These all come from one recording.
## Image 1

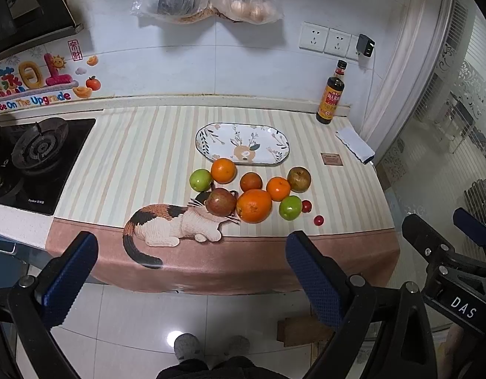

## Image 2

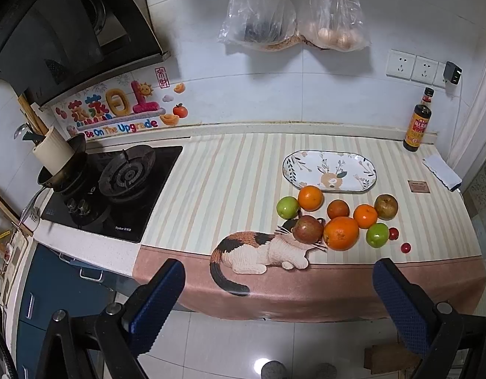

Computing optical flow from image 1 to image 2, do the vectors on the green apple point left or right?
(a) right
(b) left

(a)

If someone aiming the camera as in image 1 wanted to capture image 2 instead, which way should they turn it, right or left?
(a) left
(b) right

(a)

